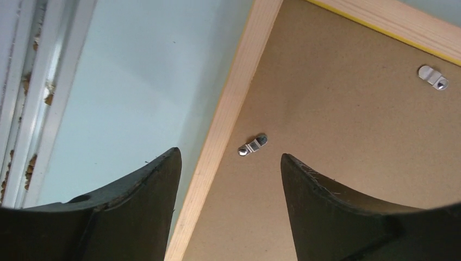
<question>The gripper needs to line up with the white rail; what side-to-side move does that take? In centimetres, please. Tell me briefly.</question>
<answer>Best guess: 15.3 centimetres to the left.</answer>
<question>How much approach distance remains between the fingertips and the white rail? In centimetres, please. Tell me briefly.</question>
<answer>Around 5.7 centimetres to go.</answer>
<question>Which way is the metal clip from the fingertips, left or right, and how far? In centimetres, please. Tell me briefly.</question>
<answer>1.7 centimetres to the right or so.</answer>
<question>What's the forward offset of the metal clip from the fingertips along the tool axis? In centimetres, please. Tell me briefly.</question>
<answer>About 2.0 centimetres.</answer>
